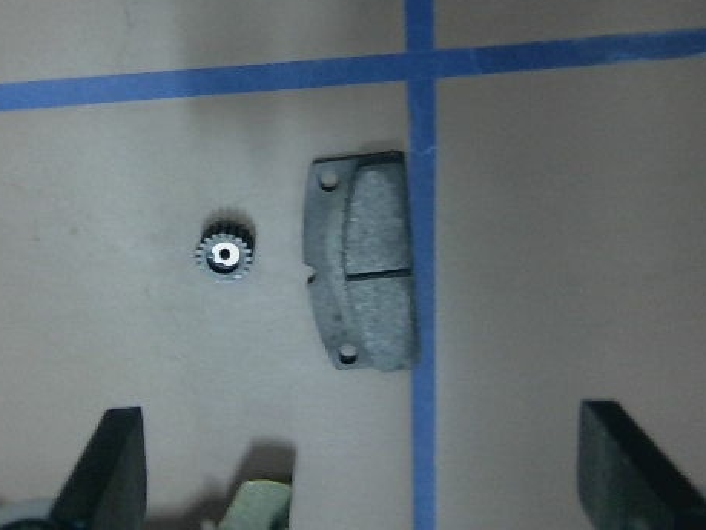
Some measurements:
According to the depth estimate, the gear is 271 millimetres from the camera.
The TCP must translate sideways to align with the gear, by 43 millimetres to the left.
